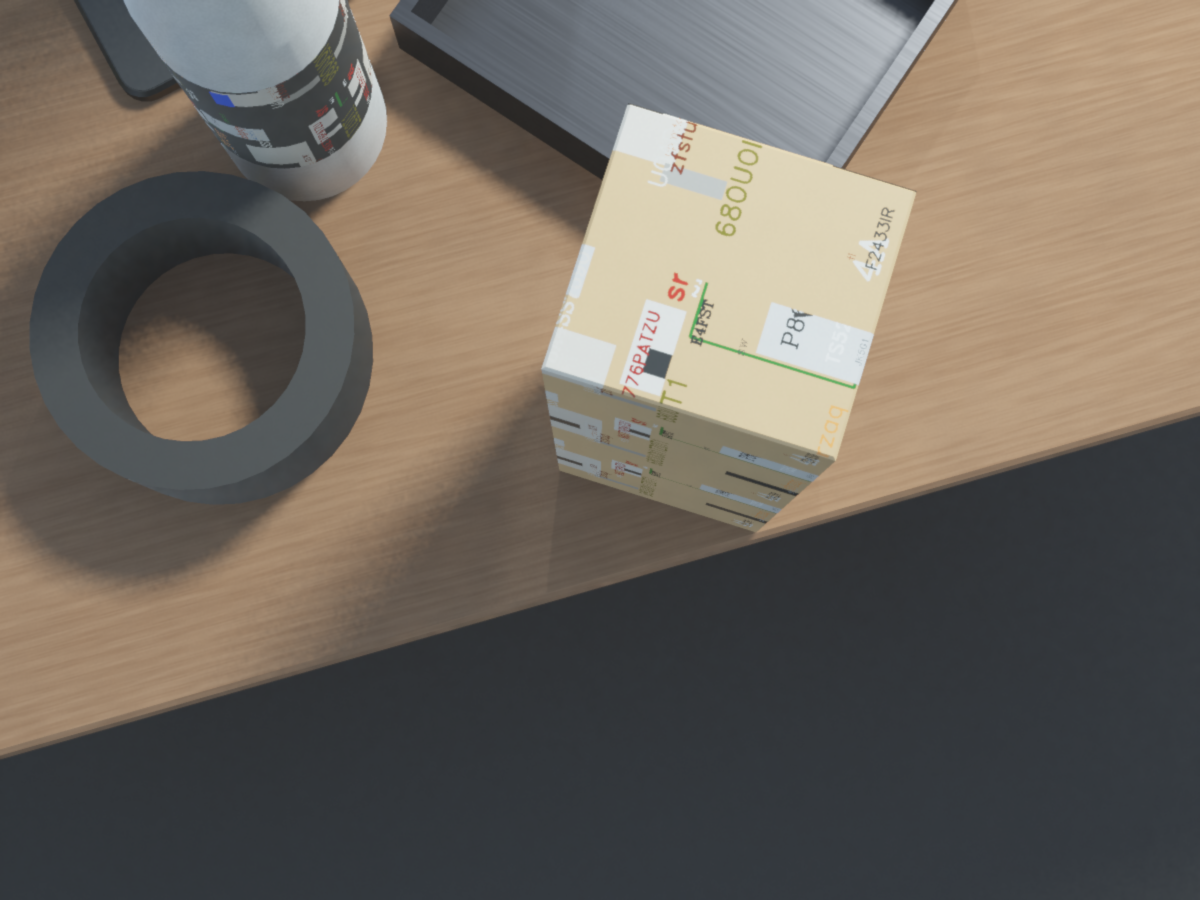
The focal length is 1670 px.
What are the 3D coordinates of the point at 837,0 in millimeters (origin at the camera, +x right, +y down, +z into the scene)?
(88, -167, 620)

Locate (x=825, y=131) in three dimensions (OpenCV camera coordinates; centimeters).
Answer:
(8.3, -11.7, 61.4)

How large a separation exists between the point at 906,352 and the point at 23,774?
1039mm

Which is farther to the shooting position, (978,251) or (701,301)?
(978,251)

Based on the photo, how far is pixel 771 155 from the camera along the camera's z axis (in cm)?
40.8

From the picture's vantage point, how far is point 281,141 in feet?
1.789

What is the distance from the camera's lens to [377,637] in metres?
0.591

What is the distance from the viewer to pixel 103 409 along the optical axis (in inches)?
21.80

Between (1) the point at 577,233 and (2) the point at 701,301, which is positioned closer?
(2) the point at 701,301

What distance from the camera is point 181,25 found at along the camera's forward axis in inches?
18.23

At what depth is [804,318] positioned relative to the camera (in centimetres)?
40.2

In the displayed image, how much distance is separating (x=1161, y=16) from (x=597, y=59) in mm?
211

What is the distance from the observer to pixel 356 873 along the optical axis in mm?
1390

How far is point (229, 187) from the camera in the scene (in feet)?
1.850

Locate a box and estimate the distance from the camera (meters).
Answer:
(718, 319), 0.402 meters

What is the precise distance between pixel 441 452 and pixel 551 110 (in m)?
0.127

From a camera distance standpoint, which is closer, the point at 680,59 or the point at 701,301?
the point at 701,301

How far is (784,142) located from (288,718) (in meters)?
0.924
